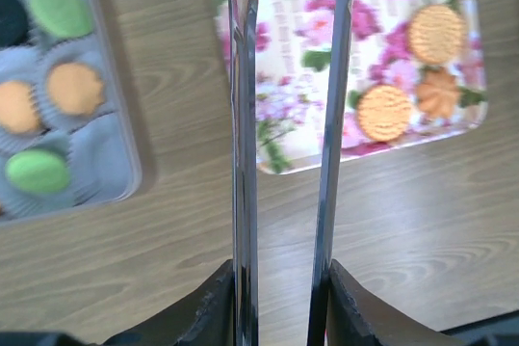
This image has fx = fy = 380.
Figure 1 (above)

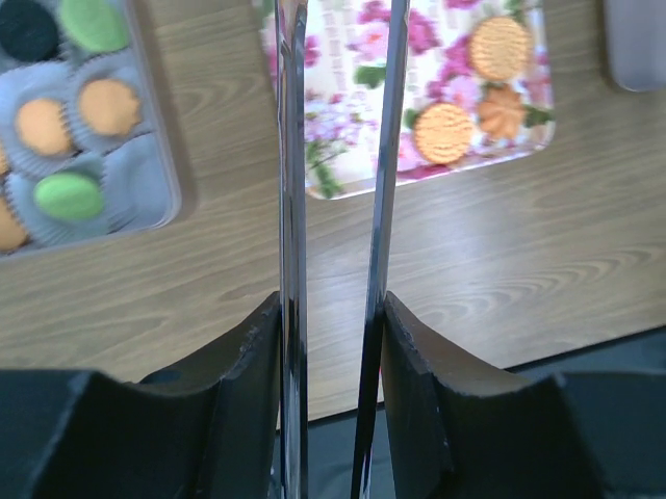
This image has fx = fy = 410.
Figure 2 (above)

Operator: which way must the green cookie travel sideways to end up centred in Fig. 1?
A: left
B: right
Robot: B: right
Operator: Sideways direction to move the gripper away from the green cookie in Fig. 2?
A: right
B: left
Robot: A: right
